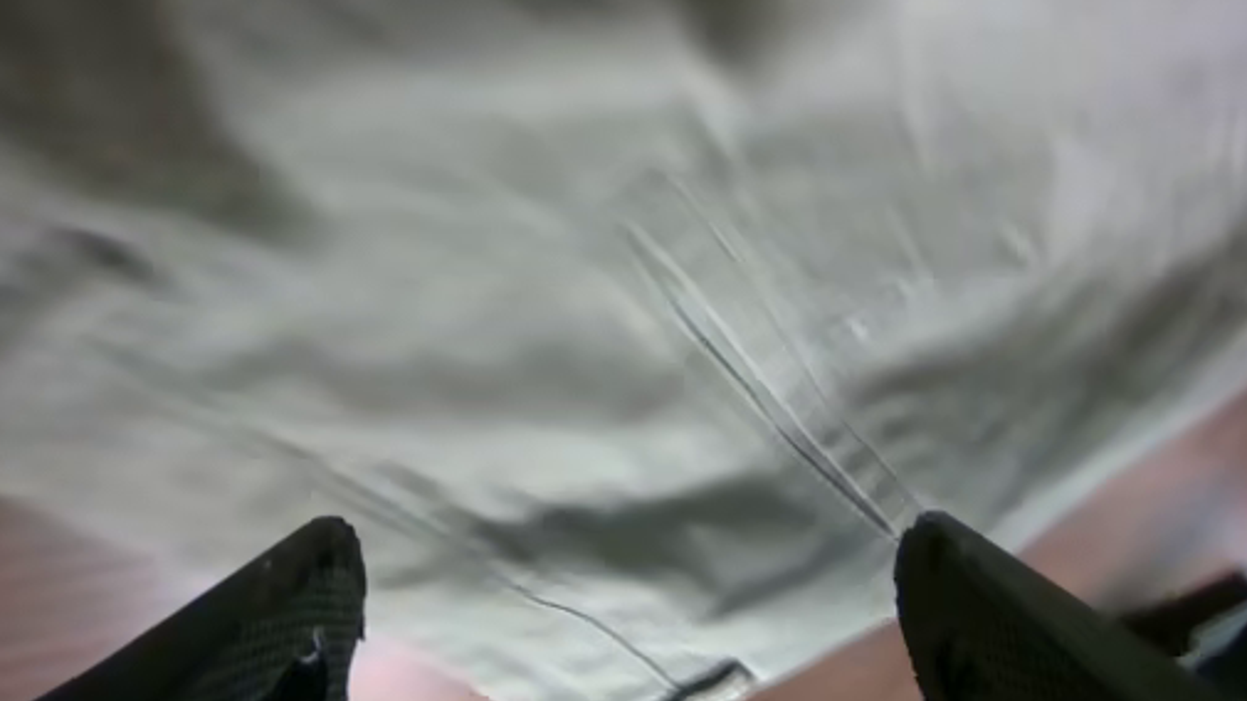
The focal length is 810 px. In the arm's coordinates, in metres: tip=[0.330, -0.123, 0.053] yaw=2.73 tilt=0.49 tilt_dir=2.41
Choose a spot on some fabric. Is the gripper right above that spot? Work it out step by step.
Fabric: pixel (576, 198)
Going straight down, the gripper lands at: (464, 272)
Error right in the picture ≈ 0.022 m
Error up in the picture ≈ 0.011 m
Picture right, in the arm's axes = (cos(yaw), sin(yaw)) = (cos(2.73), sin(2.73)) = (-0.916, 0.400)
Picture up, in the arm's axes = (-sin(yaw), cos(yaw)) = (-0.400, -0.916)
Move = error right × picture right + error up × picture up = 0.022 × (-0.916, 0.400) + 0.011 × (-0.400, -0.916) = (-0.025, -0.001) m
Goal = tip + move = (0.330, -0.123) + (-0.025, -0.001) = (0.305, -0.124) m
Length of the move = √((-0.025)² + (-0.001)²) = 0.025 m
Lined up (within 0.02 m)? 0.025 ≥ 0.02, so no
